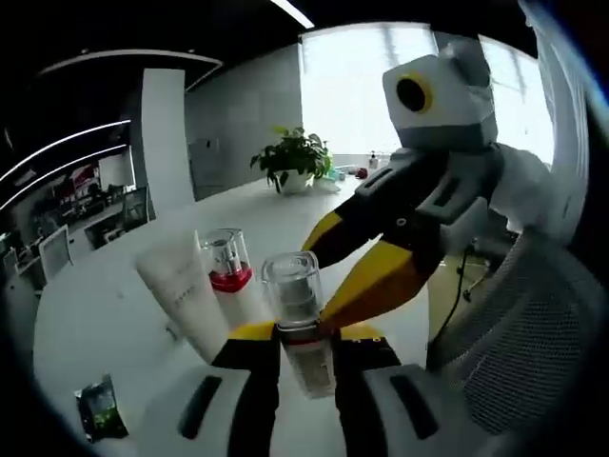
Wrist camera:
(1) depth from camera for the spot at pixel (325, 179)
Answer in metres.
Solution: I'd say 1.039 metres.
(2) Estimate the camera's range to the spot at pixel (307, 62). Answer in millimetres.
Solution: The depth is 2028 millimetres.
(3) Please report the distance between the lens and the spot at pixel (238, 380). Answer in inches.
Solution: I'd say 1.9 inches.
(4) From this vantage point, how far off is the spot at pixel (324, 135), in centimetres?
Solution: Maybe 237.0 centimetres.
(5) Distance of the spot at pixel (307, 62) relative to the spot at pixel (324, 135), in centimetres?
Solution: approx 113.5 centimetres
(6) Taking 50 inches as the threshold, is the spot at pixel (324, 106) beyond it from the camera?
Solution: yes
